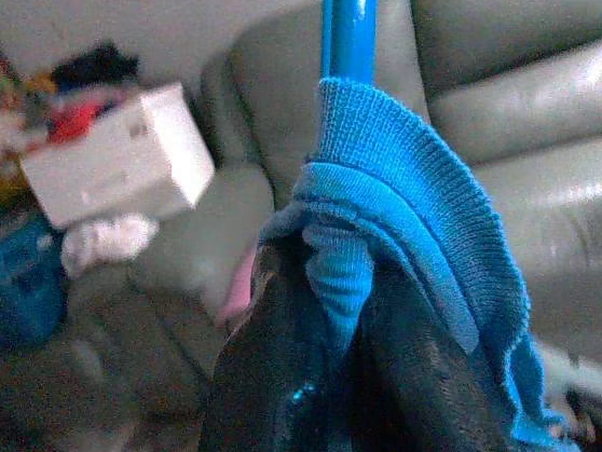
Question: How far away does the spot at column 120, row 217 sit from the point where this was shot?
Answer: About 41.9 inches

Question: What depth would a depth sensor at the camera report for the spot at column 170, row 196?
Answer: About 42.6 inches

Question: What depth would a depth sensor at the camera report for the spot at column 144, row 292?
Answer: About 37.7 inches

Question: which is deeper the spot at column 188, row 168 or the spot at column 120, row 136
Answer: The spot at column 188, row 168

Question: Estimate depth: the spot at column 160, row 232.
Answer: About 41.0 inches

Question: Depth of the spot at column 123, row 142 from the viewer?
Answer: About 40.1 inches

